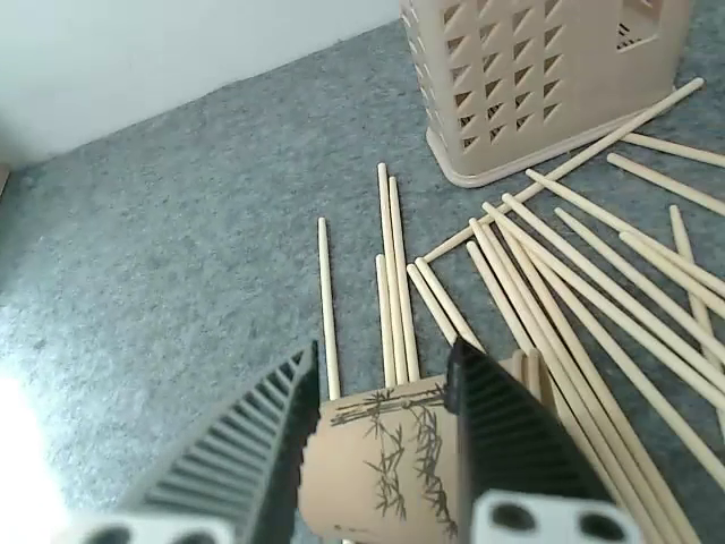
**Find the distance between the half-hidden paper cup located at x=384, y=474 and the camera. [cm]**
Looking through the camera, the half-hidden paper cup located at x=384, y=474 is about 17.4 cm away.

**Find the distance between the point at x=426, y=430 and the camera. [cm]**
Looking through the camera, the point at x=426, y=430 is about 17.3 cm away.

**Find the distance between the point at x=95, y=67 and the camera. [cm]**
Looking through the camera, the point at x=95, y=67 is about 43.3 cm away.

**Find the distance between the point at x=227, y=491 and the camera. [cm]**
Looking through the camera, the point at x=227, y=491 is about 8.3 cm away.

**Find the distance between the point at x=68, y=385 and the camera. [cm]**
Looking through the camera, the point at x=68, y=385 is about 32.4 cm away.

